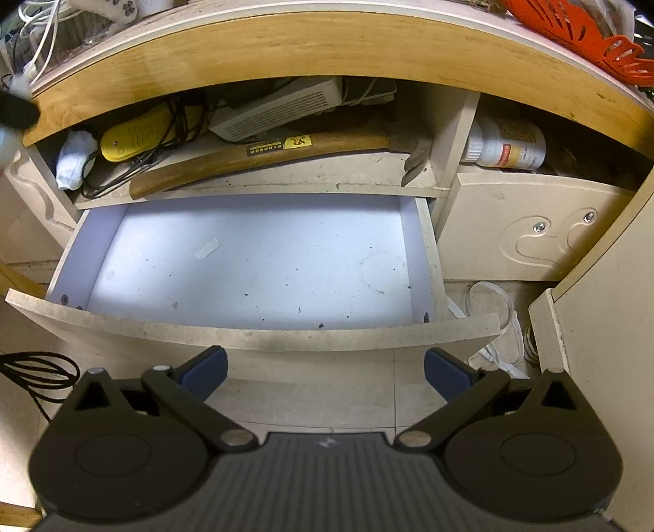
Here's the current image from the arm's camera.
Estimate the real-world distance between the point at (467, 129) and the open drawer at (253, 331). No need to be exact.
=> 23 centimeters.
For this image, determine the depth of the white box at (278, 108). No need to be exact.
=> 27 centimeters.
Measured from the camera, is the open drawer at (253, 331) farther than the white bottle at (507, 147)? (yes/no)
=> No.
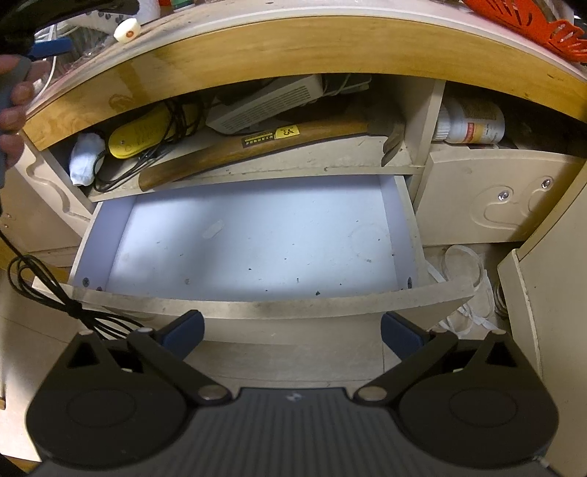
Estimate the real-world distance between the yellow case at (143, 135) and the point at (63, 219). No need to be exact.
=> 20 centimeters.
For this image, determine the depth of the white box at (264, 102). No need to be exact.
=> 28 centimeters.
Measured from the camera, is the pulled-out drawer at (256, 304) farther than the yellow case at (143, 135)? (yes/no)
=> No.
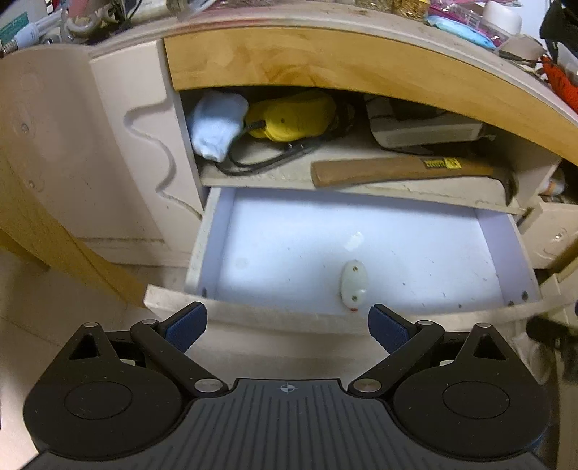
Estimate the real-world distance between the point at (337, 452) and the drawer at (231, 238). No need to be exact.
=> 31 centimeters.
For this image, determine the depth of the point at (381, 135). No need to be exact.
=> 30 centimeters.
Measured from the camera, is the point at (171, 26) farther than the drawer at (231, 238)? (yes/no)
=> No.
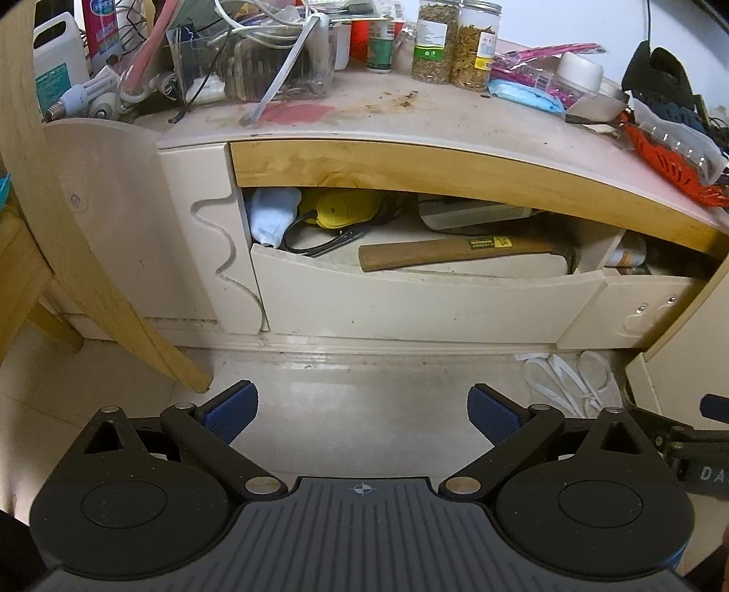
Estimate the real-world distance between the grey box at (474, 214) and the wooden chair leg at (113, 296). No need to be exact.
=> 42 centimeters.
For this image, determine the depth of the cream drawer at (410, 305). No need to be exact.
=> 42 centimeters.
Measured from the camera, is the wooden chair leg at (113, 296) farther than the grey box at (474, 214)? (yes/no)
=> No.
